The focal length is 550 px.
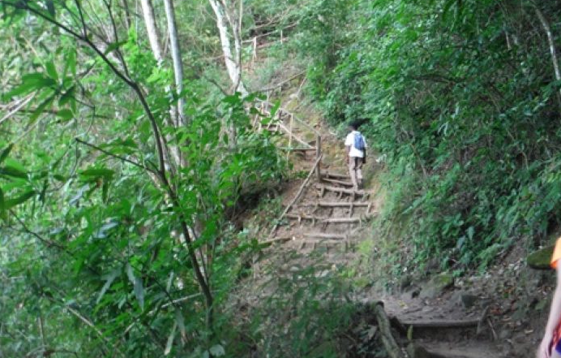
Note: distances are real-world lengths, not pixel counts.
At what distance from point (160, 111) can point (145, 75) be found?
2.09 m

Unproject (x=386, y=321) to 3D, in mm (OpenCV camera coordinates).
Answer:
(1027, 1384, 5356)

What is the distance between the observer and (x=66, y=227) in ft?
13.3

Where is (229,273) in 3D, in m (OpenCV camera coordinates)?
(-0.41, 0.76, 4.48)

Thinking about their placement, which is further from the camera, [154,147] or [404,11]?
[404,11]

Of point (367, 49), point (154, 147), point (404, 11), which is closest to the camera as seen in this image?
point (154, 147)

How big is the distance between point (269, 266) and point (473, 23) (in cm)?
414

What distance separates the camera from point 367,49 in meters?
10.6

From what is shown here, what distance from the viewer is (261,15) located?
20.0 metres

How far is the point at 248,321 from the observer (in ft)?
14.7

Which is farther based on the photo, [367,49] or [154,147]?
[367,49]

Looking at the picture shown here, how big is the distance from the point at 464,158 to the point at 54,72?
714 centimetres

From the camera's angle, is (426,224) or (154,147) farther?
(426,224)

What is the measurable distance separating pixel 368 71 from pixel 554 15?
4.17 meters

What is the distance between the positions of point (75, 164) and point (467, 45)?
506 cm

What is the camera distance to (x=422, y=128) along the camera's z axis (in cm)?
990

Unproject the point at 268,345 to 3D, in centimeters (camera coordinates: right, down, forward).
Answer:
(-9, 135, 453)

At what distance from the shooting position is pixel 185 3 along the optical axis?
1637cm

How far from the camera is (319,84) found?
51.3 ft

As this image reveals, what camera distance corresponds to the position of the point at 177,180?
13.5 feet

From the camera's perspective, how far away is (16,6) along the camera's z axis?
3.02 metres

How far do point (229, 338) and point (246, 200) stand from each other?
9.65 m

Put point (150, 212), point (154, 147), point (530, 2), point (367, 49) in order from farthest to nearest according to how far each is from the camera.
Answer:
1. point (367, 49)
2. point (530, 2)
3. point (154, 147)
4. point (150, 212)
